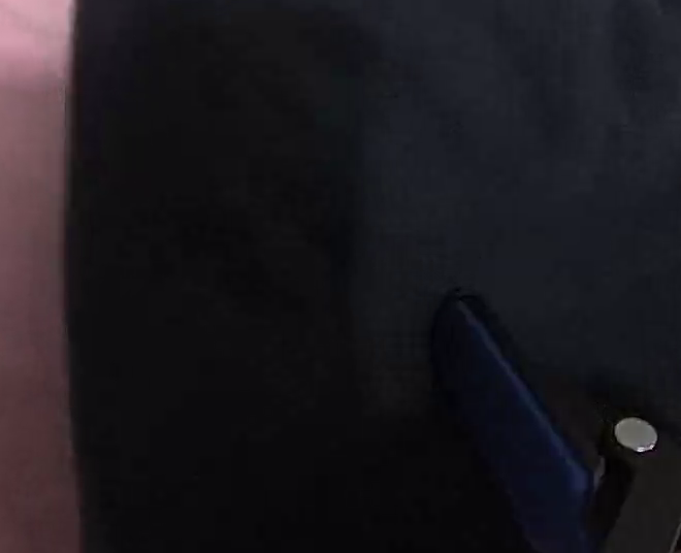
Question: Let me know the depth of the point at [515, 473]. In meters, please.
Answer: It's roughly 0.096 m from the lens.

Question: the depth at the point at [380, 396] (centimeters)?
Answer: Depth: 11.4 cm.

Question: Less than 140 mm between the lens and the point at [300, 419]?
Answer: Yes.

